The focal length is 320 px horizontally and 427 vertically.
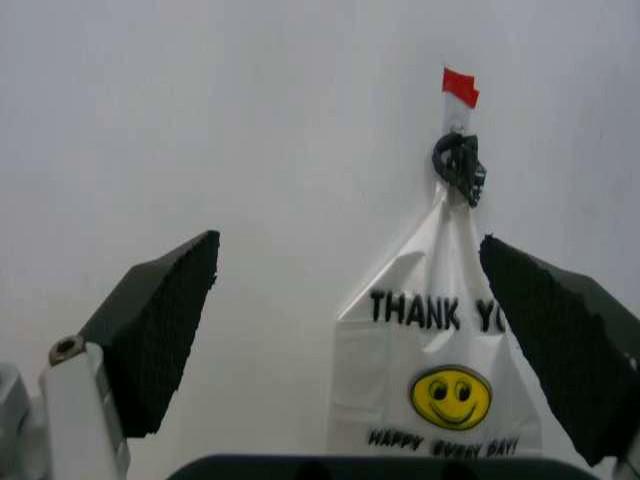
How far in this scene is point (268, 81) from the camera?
0.413 meters

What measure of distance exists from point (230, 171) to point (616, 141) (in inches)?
24.53

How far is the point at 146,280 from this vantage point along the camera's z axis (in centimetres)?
8.8

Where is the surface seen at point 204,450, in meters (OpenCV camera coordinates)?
(-0.149, 0.207, 0.423)

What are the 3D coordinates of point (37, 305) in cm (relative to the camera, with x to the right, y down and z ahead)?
(-32.7, 5.7, 37.4)

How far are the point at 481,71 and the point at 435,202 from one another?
163 millimetres

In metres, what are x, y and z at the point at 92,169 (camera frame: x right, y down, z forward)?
(-0.265, -0.063, 0.378)

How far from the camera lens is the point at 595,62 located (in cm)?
51.6

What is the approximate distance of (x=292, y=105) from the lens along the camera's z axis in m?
0.421

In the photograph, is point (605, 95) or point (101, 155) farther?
point (605, 95)

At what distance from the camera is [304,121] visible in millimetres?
425

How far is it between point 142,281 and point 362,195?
1.244 feet

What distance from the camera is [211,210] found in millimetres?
408

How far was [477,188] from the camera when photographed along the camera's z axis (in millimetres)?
446

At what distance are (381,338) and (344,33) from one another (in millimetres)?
313

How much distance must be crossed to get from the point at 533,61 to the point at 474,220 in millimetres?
207

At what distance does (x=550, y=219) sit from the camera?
51.5 centimetres

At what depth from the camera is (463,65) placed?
1.534 feet

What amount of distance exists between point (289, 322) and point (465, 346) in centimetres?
24.5
